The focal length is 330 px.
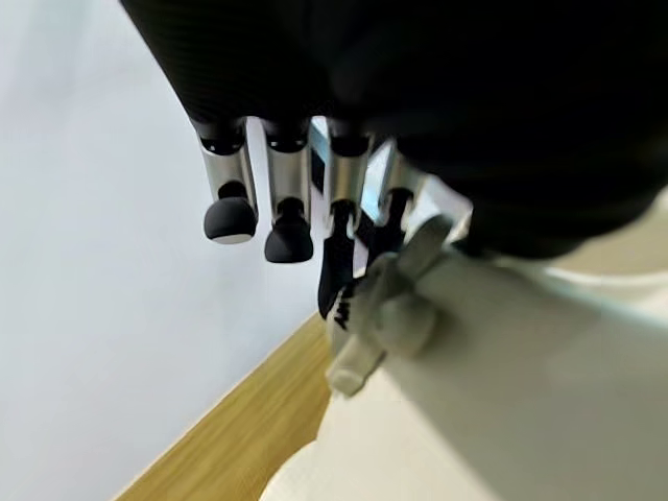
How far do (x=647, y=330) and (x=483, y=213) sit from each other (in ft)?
0.118

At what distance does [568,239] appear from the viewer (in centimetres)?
6.6

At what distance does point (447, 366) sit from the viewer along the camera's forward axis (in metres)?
0.050

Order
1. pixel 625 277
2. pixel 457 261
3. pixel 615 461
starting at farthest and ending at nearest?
pixel 625 277 > pixel 457 261 > pixel 615 461

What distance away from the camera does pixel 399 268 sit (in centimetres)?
6.2

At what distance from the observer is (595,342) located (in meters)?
0.041

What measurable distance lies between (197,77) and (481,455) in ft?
0.267

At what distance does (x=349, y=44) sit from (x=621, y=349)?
0.056 meters

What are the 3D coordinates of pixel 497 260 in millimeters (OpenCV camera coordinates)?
(35, -2, 73)

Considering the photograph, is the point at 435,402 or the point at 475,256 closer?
the point at 435,402

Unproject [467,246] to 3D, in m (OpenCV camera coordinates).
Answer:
(0.026, -0.005, 0.068)

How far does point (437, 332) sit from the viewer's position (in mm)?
53

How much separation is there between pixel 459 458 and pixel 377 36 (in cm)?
6.1

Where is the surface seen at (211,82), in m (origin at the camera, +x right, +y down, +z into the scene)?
(-0.026, -0.038, 0.065)

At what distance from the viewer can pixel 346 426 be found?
6.5 centimetres

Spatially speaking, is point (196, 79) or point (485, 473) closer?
point (485, 473)

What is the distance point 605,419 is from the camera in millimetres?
37

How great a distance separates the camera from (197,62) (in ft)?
0.199

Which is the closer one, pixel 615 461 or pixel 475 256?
pixel 615 461

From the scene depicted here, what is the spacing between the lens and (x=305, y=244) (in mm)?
109

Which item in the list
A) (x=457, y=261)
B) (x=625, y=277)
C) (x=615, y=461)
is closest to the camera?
(x=615, y=461)

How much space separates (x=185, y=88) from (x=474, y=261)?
7.0 cm

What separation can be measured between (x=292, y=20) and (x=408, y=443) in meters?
0.069
